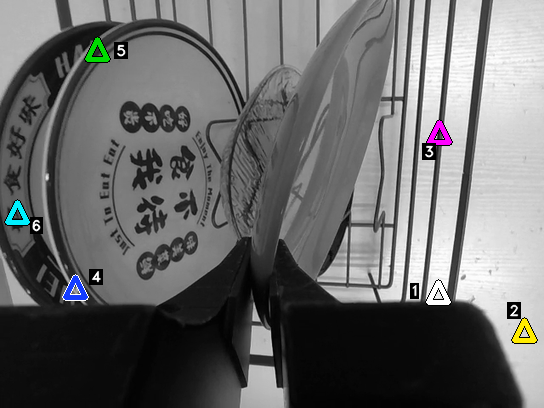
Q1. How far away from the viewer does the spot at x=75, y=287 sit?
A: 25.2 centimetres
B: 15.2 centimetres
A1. B

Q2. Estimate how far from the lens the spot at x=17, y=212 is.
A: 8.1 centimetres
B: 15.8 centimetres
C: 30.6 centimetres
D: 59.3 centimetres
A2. B

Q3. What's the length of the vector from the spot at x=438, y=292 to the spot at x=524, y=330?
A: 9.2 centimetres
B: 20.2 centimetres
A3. A

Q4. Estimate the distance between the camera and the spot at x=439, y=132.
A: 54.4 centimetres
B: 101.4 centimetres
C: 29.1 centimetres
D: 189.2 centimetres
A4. C

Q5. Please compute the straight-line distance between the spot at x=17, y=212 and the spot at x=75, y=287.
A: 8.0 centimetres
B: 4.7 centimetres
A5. B

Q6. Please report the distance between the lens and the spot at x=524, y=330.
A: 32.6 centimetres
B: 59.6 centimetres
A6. A

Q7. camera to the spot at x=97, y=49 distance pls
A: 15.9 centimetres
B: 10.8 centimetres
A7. A

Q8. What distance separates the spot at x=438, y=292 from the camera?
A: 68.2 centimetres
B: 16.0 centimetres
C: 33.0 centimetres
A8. C

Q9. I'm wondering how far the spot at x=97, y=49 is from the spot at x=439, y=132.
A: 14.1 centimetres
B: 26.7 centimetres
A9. B

